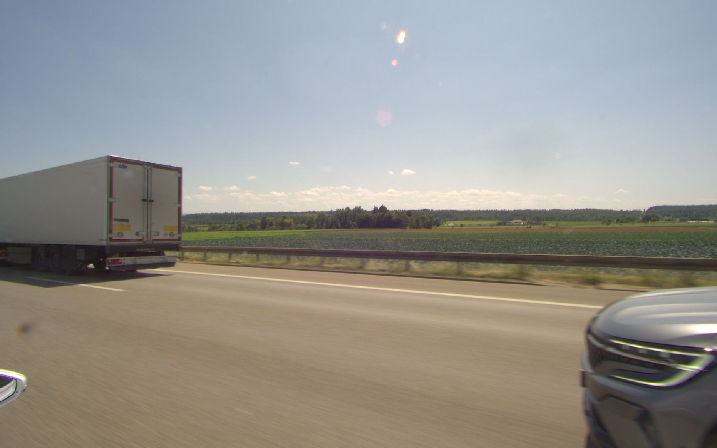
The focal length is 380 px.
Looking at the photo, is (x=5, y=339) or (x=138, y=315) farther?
(x=138, y=315)

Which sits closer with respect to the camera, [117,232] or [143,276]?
[117,232]

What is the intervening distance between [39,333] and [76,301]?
3.30 m

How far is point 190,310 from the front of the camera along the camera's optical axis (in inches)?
305

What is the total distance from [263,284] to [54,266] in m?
9.75

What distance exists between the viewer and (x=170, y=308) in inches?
308

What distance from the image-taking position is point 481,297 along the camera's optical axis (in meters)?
9.07

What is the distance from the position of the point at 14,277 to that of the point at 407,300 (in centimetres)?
1463

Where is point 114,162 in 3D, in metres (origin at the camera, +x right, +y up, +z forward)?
(-8.00, 1.92, 12.48)

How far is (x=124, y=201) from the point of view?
12.1 metres

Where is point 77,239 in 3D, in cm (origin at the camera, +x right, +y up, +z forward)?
(-1010, -56, 1368)

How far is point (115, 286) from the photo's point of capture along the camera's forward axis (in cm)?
1122

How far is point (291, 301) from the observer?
8.73 m

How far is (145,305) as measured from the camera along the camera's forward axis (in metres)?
8.19

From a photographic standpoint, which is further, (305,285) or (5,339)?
(305,285)

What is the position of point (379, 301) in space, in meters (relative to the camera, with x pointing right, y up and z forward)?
(0.50, -1.71, 8.66)

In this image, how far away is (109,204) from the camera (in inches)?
494

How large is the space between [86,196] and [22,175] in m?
6.12

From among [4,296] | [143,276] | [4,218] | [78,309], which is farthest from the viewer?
[4,218]

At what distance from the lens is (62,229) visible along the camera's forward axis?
47.3ft

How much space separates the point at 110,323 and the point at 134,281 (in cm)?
690

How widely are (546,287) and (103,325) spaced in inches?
416

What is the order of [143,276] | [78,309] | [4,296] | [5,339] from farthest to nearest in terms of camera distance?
[143,276], [4,296], [78,309], [5,339]
